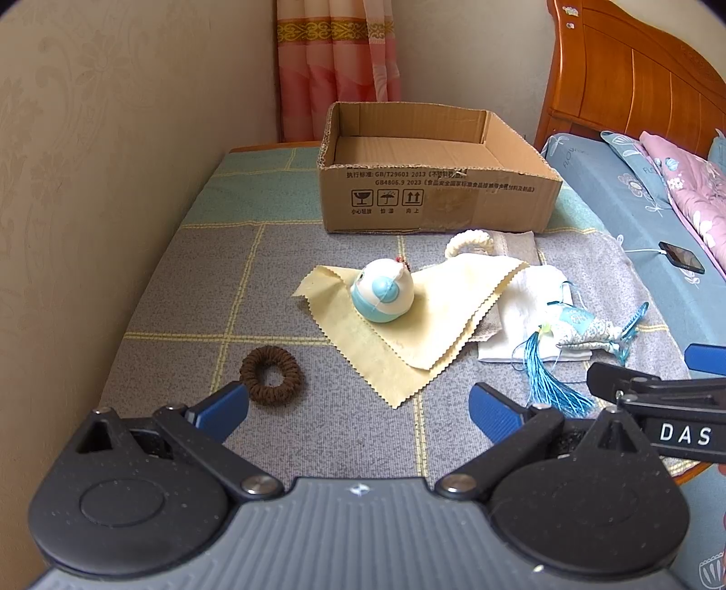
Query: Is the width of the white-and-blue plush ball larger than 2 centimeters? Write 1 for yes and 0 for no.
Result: 1
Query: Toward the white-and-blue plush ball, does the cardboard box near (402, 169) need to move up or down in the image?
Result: down
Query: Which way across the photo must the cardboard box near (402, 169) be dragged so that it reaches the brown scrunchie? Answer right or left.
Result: left
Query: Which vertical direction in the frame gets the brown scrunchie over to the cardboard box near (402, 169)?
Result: up
